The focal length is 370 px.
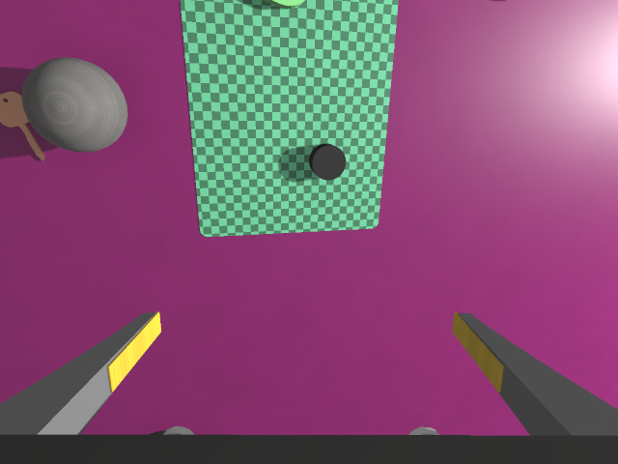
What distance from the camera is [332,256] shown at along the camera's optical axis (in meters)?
0.442

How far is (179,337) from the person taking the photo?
1.435 ft

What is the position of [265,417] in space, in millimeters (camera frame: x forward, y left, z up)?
(505, 60, -255)

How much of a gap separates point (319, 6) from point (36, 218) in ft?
1.126

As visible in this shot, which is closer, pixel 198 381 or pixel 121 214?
pixel 121 214

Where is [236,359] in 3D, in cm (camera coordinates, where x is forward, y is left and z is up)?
(46.4, 9.2, -16.0)

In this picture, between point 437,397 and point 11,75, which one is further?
point 437,397

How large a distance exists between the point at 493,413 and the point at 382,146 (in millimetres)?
488

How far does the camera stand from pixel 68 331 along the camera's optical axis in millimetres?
407

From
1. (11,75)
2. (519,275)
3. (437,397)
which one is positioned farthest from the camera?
(437,397)

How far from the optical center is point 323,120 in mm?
384

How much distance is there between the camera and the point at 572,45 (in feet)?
1.353

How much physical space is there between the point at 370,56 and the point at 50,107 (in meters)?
0.285

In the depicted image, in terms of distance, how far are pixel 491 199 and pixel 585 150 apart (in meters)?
0.136

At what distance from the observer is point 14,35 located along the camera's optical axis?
310 mm

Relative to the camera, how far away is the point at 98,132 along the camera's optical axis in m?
0.292

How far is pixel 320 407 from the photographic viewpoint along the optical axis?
52.0cm
